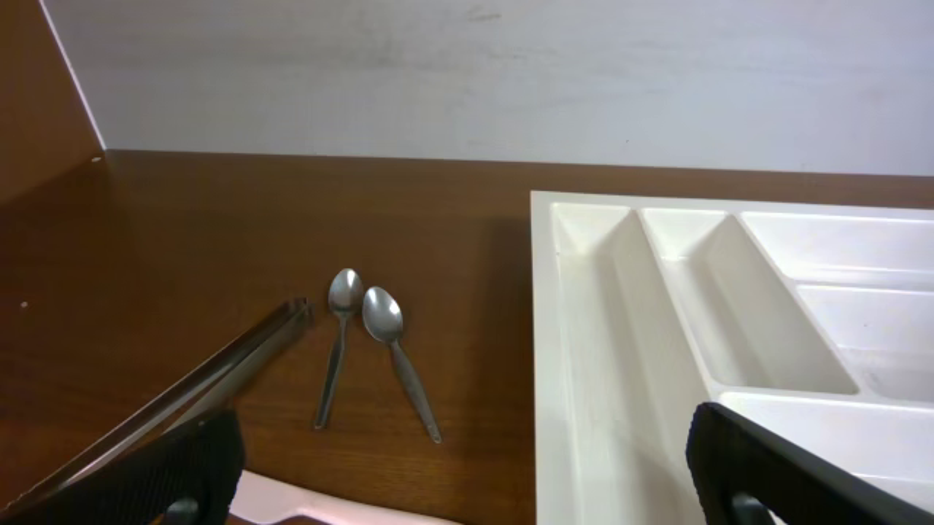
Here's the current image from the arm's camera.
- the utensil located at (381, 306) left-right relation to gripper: left
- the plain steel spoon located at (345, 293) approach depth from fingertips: 0.257 meters
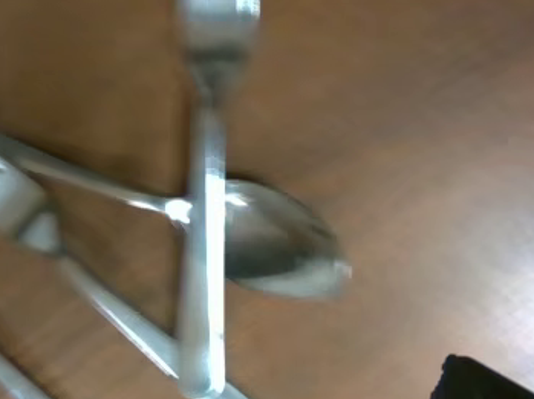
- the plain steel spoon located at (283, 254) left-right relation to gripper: right
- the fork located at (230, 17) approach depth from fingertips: 0.136 meters
